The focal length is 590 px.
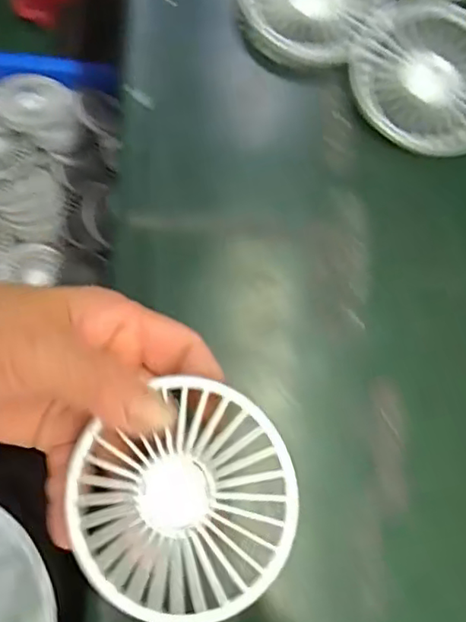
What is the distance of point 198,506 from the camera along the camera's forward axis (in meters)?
0.226

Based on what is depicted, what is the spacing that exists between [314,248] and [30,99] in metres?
0.522

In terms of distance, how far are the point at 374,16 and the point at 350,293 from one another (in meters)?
0.172

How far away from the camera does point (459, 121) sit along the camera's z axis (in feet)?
1.184

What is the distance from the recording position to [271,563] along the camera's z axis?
0.711 ft

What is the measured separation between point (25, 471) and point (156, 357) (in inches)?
7.17

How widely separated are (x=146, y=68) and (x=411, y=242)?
0.190 m

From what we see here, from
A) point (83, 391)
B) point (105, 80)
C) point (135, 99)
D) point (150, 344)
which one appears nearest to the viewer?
point (83, 391)

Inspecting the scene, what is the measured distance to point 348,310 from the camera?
33.9 cm

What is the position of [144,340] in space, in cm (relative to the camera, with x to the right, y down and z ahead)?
(-3.9, 1.3, 25.4)

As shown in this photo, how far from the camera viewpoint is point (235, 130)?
0.371 meters

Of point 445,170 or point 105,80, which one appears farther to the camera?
point 105,80

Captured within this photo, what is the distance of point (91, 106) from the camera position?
717 millimetres

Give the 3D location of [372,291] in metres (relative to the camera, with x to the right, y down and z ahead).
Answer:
(0.077, -0.011, 0.341)

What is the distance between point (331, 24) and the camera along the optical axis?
0.364 metres

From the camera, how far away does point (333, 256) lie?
344 millimetres

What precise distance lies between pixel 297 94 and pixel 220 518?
0.265m

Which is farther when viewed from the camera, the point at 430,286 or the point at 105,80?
the point at 105,80

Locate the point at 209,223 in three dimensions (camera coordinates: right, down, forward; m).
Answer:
(-0.014, -0.051, 0.344)

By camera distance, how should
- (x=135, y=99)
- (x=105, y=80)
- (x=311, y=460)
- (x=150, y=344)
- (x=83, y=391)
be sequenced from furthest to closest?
(x=105, y=80) → (x=135, y=99) → (x=311, y=460) → (x=150, y=344) → (x=83, y=391)

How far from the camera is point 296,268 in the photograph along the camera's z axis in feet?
1.124

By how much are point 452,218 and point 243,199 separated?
12.0cm
